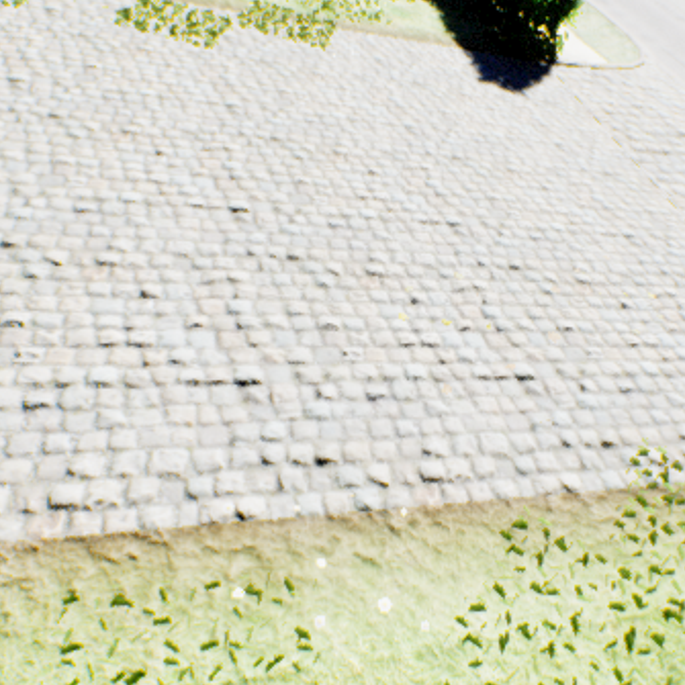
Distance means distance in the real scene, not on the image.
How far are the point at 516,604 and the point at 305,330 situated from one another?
291 centimetres

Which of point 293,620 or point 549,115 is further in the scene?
point 549,115

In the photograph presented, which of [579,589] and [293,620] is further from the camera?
[579,589]

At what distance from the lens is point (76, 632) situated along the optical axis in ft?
13.1

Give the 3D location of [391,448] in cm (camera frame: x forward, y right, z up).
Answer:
(518, 42, -83)

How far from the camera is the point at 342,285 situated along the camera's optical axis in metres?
6.56

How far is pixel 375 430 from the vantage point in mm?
5286

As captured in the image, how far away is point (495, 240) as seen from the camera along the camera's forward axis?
7620 mm

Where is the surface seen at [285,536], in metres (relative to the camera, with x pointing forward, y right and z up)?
(4.54, -0.35, -1.29)

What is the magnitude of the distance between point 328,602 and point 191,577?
33.7 inches

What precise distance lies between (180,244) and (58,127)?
2503 mm

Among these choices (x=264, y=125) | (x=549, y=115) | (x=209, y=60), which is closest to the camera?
(x=264, y=125)

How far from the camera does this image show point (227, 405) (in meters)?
5.27

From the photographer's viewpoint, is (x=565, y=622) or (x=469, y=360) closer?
(x=565, y=622)

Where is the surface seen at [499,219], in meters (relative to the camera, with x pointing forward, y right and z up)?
(7.98, 2.01, 1.55)

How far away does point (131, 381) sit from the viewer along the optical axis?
5.33m

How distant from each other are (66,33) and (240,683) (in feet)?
30.2

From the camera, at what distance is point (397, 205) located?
7.83 m

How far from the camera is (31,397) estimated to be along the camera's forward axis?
5099 mm

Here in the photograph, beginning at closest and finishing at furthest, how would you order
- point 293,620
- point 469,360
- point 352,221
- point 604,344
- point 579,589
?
point 293,620, point 579,589, point 469,360, point 604,344, point 352,221

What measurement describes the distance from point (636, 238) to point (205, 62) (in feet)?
22.0

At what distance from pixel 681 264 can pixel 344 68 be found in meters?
6.21

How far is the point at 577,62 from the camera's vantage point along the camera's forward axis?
13.0 metres
